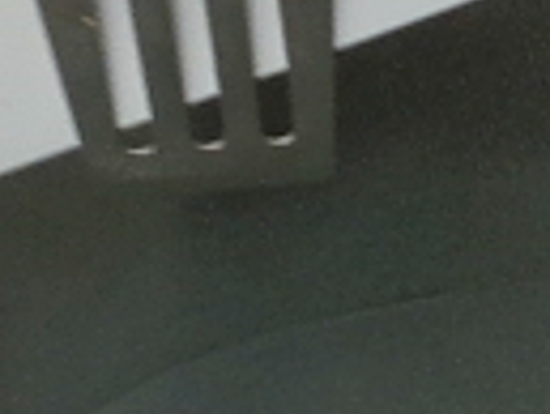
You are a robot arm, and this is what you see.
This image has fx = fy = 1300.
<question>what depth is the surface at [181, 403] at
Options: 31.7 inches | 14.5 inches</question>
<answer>14.5 inches</answer>
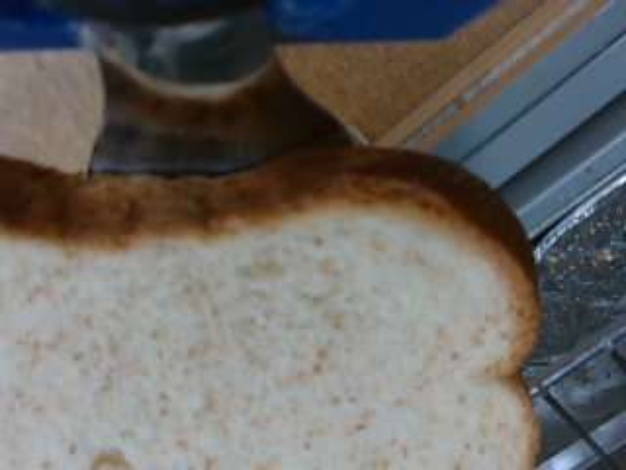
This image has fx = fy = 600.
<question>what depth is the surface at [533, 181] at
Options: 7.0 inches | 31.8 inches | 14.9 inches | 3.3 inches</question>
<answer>7.0 inches</answer>
